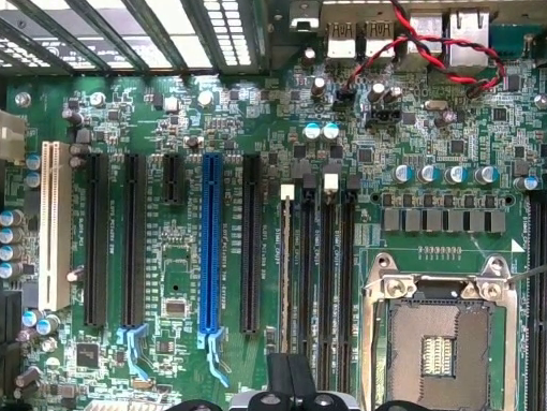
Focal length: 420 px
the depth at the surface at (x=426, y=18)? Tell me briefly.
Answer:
Depth: 0.190 m.
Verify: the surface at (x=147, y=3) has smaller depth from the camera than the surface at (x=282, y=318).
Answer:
yes
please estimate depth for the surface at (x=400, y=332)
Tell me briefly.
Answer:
It's about 0.215 m away.
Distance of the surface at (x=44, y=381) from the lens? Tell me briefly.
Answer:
About 0.220 m from the camera.
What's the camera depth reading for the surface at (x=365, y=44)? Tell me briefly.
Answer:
The surface at (x=365, y=44) sits about 0.209 m away.
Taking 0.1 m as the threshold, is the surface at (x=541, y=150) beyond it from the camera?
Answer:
yes
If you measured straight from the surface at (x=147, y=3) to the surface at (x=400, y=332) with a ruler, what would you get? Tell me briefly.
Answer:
Roughly 0.187 m.
